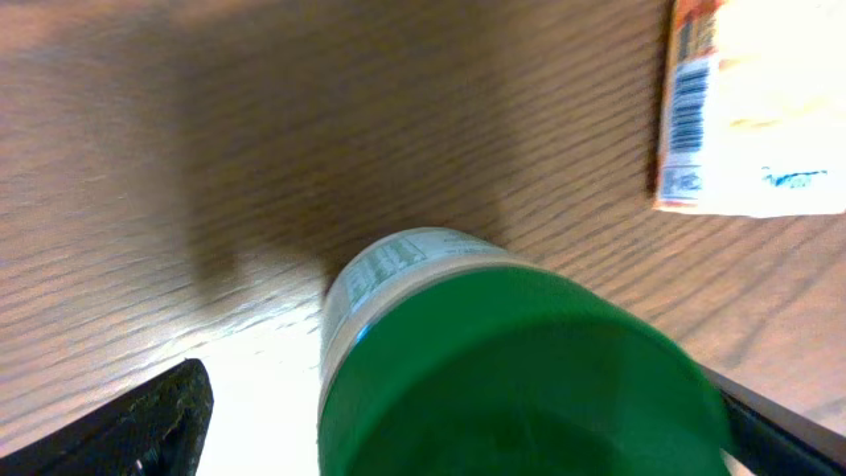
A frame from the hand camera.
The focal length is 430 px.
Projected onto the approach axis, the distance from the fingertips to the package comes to 59 millimeters.
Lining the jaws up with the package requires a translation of 99 millimeters right and 52 millimeters up.
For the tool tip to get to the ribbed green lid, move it 13 millimeters right, 26 millimeters up and 23 millimeters back.
